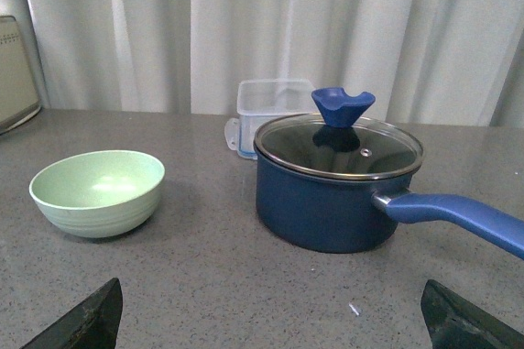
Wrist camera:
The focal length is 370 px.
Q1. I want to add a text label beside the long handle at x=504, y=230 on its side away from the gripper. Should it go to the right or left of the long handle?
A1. Right.

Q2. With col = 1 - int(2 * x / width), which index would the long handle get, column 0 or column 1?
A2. Column 0.

